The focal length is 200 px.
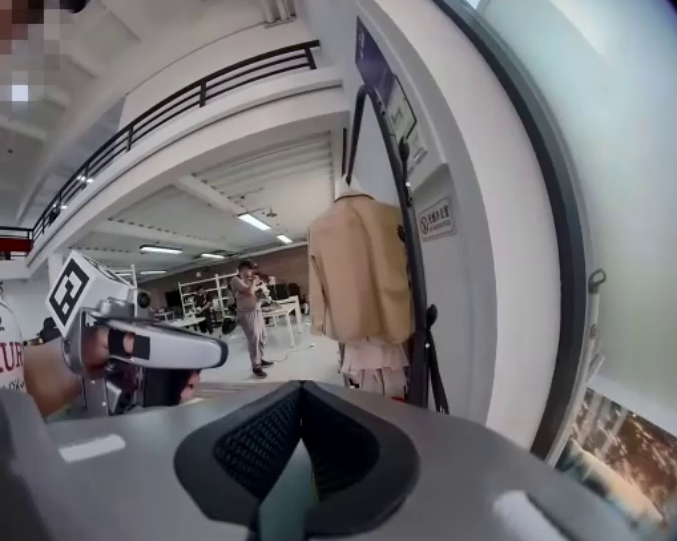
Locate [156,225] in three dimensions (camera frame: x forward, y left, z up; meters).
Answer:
(3.090, 3.673, 1.007)

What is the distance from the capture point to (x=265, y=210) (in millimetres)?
3527

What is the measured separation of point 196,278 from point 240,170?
3.680 metres

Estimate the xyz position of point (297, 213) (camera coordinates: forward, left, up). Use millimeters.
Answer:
(4546, 939, 1348)

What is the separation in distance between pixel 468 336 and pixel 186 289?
6042 mm

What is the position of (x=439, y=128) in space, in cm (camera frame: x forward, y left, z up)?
(47.8, -28.7, 39.0)

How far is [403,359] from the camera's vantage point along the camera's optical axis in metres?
1.156

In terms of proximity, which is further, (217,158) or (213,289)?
(213,289)

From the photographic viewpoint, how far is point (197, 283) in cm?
454.1

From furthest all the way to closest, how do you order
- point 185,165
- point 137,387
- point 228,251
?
1. point 228,251
2. point 185,165
3. point 137,387

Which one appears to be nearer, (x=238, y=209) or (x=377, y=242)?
(x=377, y=242)

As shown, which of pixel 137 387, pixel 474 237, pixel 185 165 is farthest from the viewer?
pixel 185 165

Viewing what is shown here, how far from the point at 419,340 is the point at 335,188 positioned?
3.556m

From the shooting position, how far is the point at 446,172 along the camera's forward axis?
0.545 metres

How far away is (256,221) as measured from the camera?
365.5 centimetres

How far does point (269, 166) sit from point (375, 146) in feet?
6.682

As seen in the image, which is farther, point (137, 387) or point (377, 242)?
point (377, 242)

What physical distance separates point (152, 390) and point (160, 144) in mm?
2457

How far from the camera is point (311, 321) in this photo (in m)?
1.030

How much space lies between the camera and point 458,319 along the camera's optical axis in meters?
0.629

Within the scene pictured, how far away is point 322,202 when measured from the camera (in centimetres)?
430.7

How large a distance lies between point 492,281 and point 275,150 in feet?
8.575

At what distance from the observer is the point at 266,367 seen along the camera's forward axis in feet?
9.341
